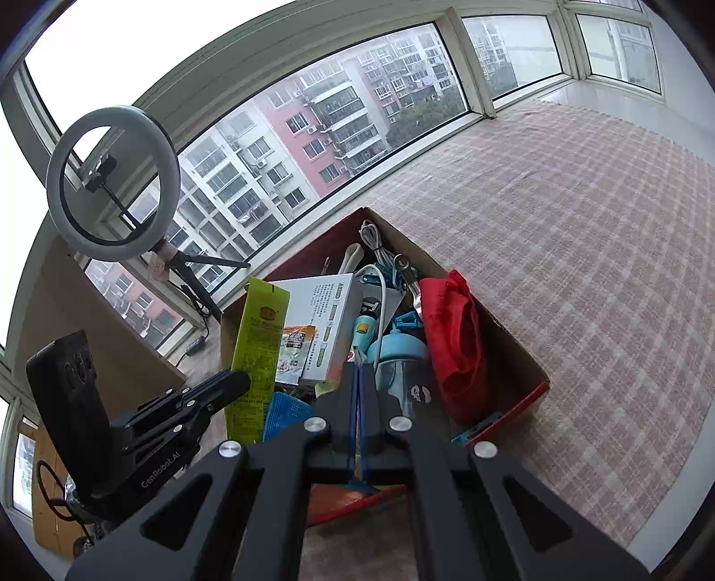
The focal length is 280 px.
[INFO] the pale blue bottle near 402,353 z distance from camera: 22.4 centimetres
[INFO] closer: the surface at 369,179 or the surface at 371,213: the surface at 371,213
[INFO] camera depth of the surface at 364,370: 11.1 centimetres
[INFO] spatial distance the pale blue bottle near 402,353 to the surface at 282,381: 10.8 centimetres
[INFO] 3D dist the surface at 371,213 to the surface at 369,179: 27.0 centimetres
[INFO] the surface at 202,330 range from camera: 53.9 centimetres
